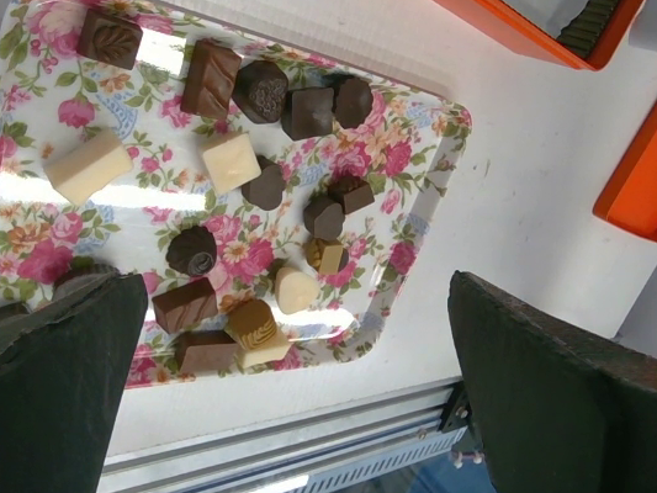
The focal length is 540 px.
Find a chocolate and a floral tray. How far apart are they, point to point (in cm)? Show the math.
Chocolate: at (266, 89), depth: about 27.6 cm
Floral tray: at (14, 21), depth: about 20.8 cm
Difference across the image: about 9.6 cm
Depth difference = 27.6 - 20.8 = 6.8 cm
Straight-line distance = sqrt(difference across the image^2 + depth difference^2) = sqrt(9.6^2 + 6.8^2) = 11.8 cm
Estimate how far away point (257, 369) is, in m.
0.37
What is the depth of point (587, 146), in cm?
50.6
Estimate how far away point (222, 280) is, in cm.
33.5
